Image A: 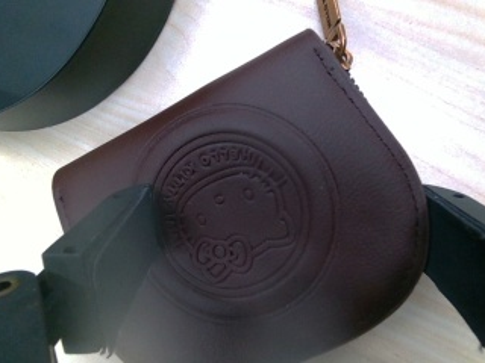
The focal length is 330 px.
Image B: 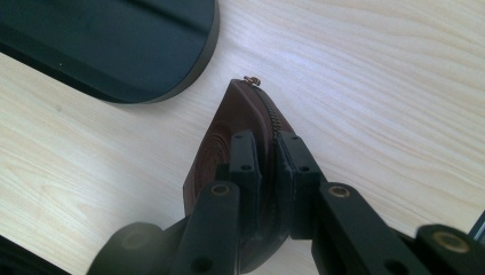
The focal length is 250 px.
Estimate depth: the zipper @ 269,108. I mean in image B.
0.144m
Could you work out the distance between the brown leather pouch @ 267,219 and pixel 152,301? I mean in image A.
0.044m
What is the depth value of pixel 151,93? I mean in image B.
0.231m
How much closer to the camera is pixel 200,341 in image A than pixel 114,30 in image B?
0.128m
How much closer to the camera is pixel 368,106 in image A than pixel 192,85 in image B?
0.142m
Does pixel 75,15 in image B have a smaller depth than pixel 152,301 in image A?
no
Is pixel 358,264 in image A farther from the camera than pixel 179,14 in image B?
no
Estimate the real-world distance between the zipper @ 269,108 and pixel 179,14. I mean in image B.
0.141m
